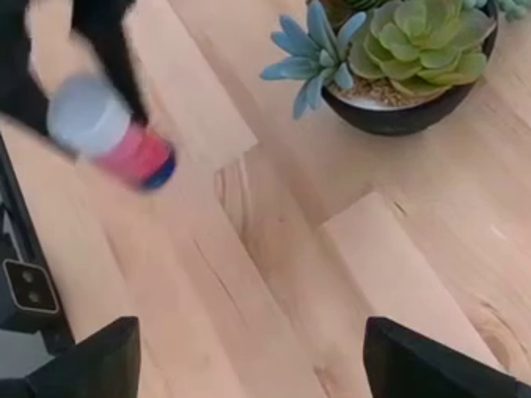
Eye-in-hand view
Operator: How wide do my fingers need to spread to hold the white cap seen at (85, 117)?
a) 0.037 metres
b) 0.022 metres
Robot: a
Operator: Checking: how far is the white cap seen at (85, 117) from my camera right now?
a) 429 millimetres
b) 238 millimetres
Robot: b
